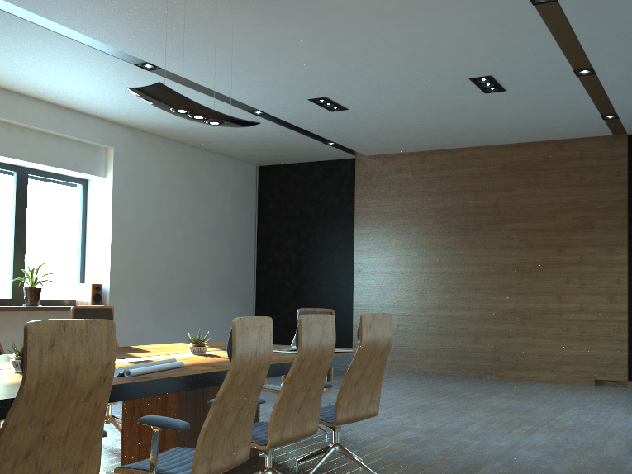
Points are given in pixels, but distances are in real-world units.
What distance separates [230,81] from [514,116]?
3877 mm

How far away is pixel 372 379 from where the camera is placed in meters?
4.98

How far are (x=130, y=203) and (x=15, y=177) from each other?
1710 mm

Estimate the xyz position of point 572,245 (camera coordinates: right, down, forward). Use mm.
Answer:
(3857, 131, 10949)

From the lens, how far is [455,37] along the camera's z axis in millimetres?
7008

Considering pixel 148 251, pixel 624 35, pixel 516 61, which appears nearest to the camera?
pixel 624 35

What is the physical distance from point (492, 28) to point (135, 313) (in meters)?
6.77

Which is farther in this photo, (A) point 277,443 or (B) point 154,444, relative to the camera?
(A) point 277,443

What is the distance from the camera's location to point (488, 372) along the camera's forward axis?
11378mm

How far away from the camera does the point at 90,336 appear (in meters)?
2.67

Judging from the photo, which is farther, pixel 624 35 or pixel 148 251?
pixel 148 251

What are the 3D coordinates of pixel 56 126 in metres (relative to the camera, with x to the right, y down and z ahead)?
(-3.43, -1.45, 9.81)

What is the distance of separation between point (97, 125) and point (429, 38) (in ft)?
17.6

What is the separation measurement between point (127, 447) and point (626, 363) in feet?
26.2

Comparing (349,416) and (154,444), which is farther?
(349,416)

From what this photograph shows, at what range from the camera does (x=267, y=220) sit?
13763mm

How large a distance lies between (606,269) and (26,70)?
8.22m

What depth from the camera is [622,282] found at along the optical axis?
1056 centimetres

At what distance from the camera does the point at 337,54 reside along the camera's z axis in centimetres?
755

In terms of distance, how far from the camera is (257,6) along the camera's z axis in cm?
638

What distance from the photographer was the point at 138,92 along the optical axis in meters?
4.98

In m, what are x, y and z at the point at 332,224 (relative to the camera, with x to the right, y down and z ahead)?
(0.30, -0.23, 13.08)

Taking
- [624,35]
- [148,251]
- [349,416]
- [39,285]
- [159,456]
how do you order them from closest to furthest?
[159,456], [349,416], [624,35], [39,285], [148,251]
